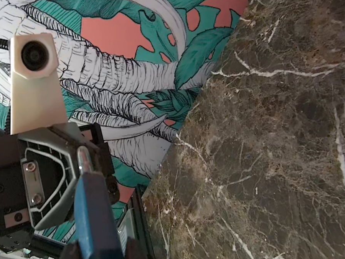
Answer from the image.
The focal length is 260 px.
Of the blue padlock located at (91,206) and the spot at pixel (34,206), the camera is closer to the blue padlock located at (91,206).
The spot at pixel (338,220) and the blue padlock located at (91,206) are 29.4 cm apart.
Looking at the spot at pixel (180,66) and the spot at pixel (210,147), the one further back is the spot at pixel (180,66).
